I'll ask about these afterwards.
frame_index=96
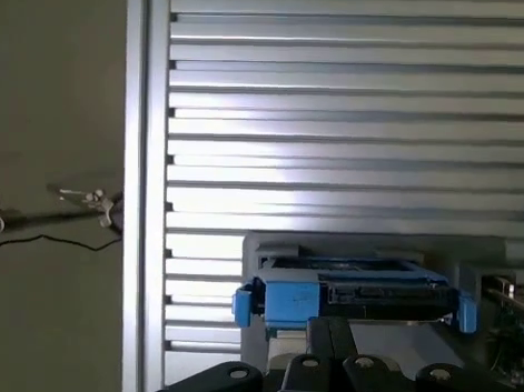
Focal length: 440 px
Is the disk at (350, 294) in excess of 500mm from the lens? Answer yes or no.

No.

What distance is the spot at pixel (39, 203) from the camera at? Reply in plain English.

1312mm from the camera.

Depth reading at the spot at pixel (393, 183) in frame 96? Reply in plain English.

Estimated at 361mm.

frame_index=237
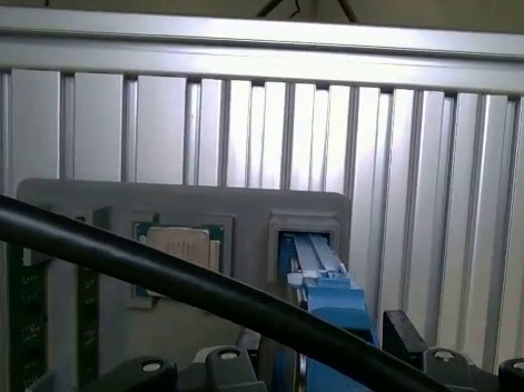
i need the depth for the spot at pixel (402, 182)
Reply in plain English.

272mm.

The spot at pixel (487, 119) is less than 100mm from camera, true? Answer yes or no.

No.

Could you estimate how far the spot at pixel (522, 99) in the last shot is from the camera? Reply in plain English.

I'd say 266mm.

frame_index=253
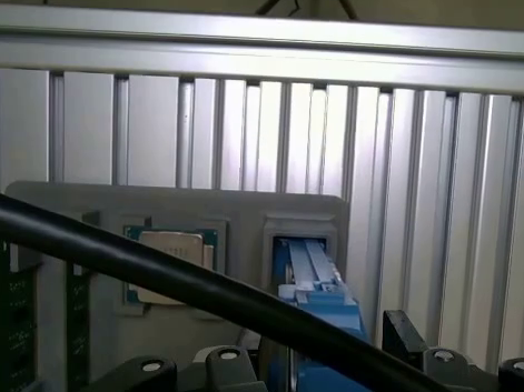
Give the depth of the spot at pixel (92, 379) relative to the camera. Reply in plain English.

Depth: 277mm.

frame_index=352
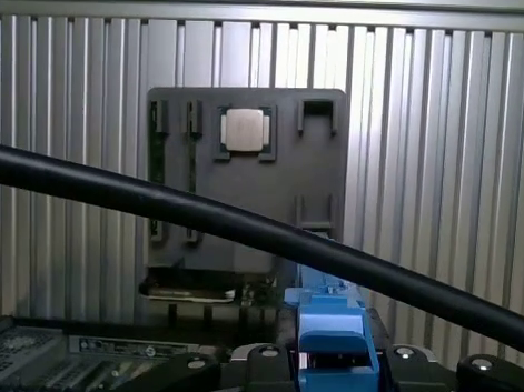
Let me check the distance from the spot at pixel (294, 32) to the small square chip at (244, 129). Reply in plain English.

About 117mm.

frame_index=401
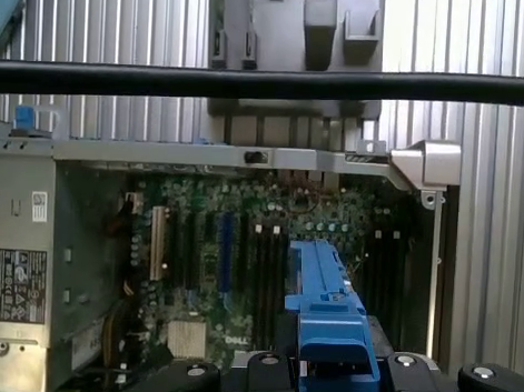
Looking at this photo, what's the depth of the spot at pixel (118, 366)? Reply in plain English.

Around 462mm.

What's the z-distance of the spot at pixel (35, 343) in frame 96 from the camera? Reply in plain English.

Maybe 1297mm.

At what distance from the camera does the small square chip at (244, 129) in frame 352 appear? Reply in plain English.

The small square chip at (244, 129) in frame 352 sits about 448mm away.

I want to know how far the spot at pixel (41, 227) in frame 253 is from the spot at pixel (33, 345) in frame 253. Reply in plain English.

I get 249mm.

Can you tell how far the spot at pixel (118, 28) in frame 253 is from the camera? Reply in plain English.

Somewhere near 270mm.

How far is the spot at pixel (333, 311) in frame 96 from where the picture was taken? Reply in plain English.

It's 211mm away.

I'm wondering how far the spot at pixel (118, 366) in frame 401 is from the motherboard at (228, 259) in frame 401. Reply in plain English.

roughly 162mm

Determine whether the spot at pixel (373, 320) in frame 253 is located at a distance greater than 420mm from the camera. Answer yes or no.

No.

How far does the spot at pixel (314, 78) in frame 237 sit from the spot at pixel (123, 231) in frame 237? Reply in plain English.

Roughly 151mm.

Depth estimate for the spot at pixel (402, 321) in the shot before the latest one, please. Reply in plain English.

Looks like 457mm.

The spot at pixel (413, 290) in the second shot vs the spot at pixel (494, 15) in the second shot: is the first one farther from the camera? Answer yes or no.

No.

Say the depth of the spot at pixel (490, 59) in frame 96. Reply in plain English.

About 354mm from the camera.

